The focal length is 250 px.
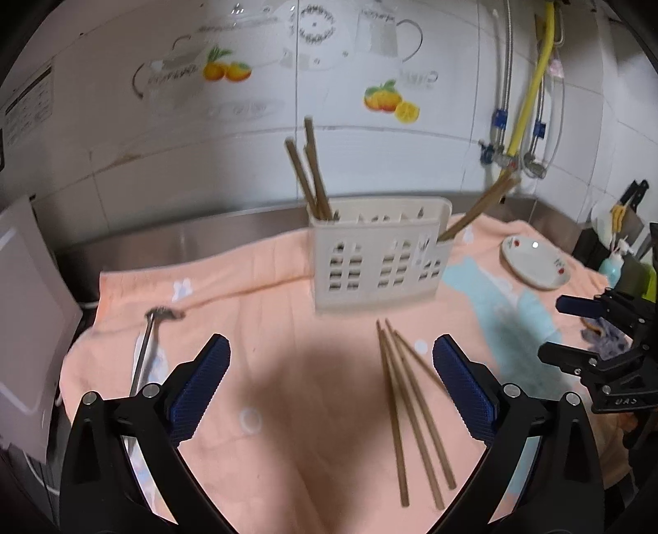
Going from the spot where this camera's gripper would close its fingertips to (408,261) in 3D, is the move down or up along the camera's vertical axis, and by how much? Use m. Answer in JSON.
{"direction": "up", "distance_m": 0.040}

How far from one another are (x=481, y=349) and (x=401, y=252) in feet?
0.58

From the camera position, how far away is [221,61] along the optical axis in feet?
0.73

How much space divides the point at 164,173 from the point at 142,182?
40mm

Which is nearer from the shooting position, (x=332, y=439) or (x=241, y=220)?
(x=332, y=439)

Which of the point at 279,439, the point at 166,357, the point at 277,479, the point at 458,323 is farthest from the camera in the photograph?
the point at 458,323

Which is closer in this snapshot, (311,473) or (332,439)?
(311,473)

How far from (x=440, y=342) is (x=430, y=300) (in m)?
0.28

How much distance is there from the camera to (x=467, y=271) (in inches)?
16.83

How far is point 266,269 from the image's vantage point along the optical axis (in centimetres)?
35.6

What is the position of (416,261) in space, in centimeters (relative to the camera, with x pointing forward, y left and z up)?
(30.5, -10.7, 0.5)

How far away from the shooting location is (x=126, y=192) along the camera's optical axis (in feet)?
0.91

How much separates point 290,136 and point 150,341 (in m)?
0.34

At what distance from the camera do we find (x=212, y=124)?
27.3cm

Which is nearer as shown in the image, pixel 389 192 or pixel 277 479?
pixel 277 479

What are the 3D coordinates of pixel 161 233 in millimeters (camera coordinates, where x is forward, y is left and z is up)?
(310, 249, 46)

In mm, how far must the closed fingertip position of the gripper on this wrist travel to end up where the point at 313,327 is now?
196

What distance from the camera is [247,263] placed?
35.1cm

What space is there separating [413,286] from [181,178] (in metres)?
0.36

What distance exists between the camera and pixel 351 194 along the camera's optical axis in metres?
0.40

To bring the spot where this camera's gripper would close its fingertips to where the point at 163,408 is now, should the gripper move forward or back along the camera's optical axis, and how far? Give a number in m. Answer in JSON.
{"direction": "back", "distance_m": 0.073}

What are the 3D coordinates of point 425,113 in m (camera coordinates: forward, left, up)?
(0.342, -0.154, 0.250)

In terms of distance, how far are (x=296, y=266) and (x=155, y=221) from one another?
0.783ft

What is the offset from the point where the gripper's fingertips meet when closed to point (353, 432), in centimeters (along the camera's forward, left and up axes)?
(7.9, -2.2, -13.0)

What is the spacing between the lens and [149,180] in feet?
0.93

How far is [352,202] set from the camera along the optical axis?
1.010 feet

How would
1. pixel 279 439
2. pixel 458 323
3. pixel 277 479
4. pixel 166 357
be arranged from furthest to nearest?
pixel 458 323 → pixel 166 357 → pixel 279 439 → pixel 277 479
